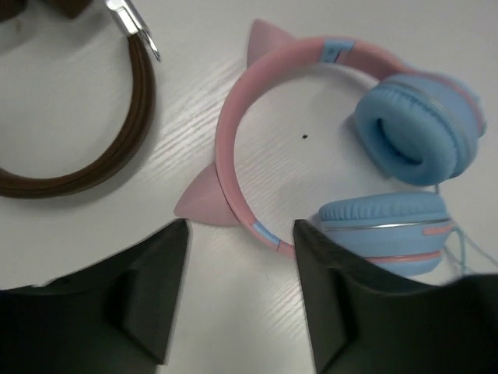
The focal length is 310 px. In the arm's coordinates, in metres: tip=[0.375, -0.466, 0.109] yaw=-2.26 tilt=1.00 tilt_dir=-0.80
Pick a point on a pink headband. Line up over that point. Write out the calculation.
Pink headband: pixel (213, 200)
Where the gripper would land: (225, 223)
Offset right in the image ≈ -0.010 m
Offset up in the image ≈ 0.017 m
Image right, in the arm's axes = (cos(yaw), sin(yaw)) = (cos(-2.26), sin(-2.26)) = (-0.636, -0.772)
Image up, in the arm's axes = (-sin(yaw), cos(yaw)) = (0.772, -0.636)
Move = offset right × image right + offset up × image up = -0.010 × (-0.636, -0.772) + 0.017 × (0.772, -0.636) = (0.019, -0.003) m
Goal = tip + move = (0.375, -0.466) + (0.019, -0.003) = (0.394, -0.469) m
Distance to move = √(0.019² + (-0.003)²) = 0.019 m
Lined up to begin with (within 0.02 m)? 0.019 < 0.02, so yes
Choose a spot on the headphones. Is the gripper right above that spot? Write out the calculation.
Headphones: pixel (421, 121)
Where the gripper would land: (225, 223)
Offset right in the image ≈ 0.119 m
Offset up in the image ≈ 0.065 m
Image right, in the arm's axes = (cos(yaw), sin(yaw)) = (cos(-2.26), sin(-2.26)) = (-0.636, -0.772)
Image up, in the arm's axes = (-sin(yaw), cos(yaw)) = (0.772, -0.636)
Move = offset right × image right + offset up × image up = 0.119 × (-0.636, -0.772) + 0.065 × (0.772, -0.636) = (-0.026, -0.133) m
Goal = tip + move = (0.375, -0.466) + (-0.026, -0.133) = (0.349, -0.599) m
Distance to move = √((-0.026)² + (-0.133)²) = 0.136 m
Lined up (within 0.02 m)? 0.136 ≥ 0.02, so no
